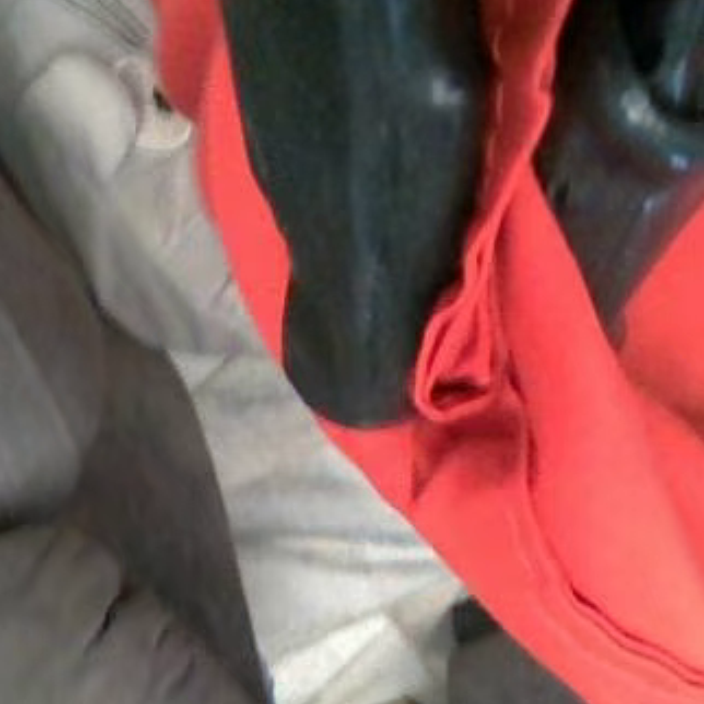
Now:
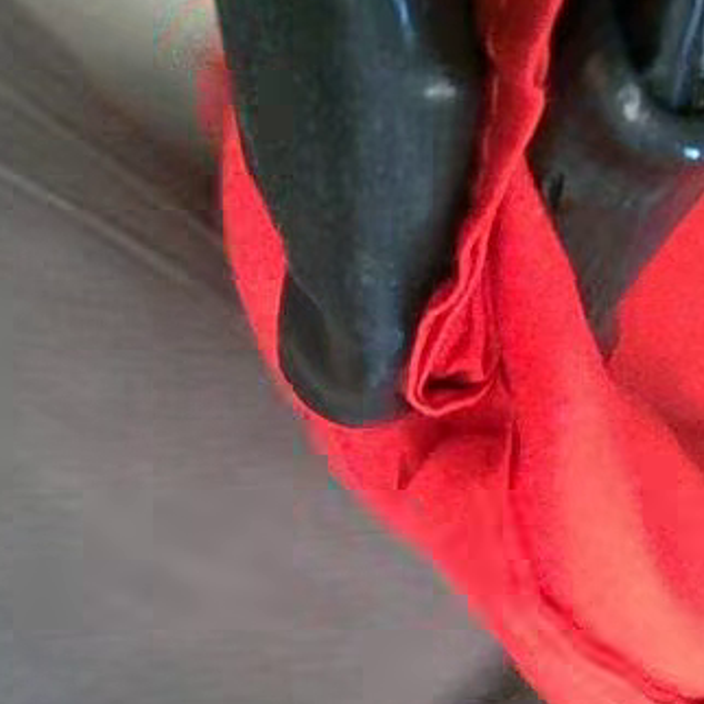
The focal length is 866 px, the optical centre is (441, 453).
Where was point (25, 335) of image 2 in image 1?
out of view
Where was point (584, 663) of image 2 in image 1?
moved
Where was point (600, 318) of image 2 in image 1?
on the gripper
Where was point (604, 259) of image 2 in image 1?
on the gripper
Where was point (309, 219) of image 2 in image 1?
on the gripper
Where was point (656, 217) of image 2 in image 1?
on the gripper
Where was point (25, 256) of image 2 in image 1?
out of view
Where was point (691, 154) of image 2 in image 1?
on the gripper
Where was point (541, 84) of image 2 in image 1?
on the gripper
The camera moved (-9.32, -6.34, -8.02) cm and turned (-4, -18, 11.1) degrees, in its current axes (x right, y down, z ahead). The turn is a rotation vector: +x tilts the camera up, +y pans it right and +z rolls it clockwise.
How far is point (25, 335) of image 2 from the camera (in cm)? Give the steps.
Match in image 1: out of view, so can't triangulate
Estimated depth ≈ 33.3 cm
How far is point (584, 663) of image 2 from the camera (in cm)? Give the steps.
Match in image 1: it moved, so can't triangulate
Estimated depth ≈ 7.7 cm
